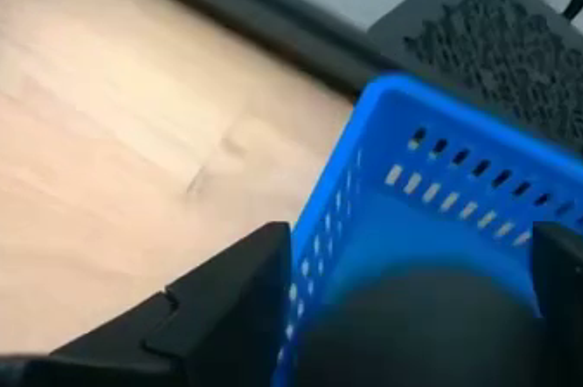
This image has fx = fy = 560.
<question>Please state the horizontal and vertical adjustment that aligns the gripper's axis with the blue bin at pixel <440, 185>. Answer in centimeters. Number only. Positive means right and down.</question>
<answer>+1.8, +2.1</answer>
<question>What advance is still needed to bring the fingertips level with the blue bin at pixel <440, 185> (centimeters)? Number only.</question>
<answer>7.4</answer>
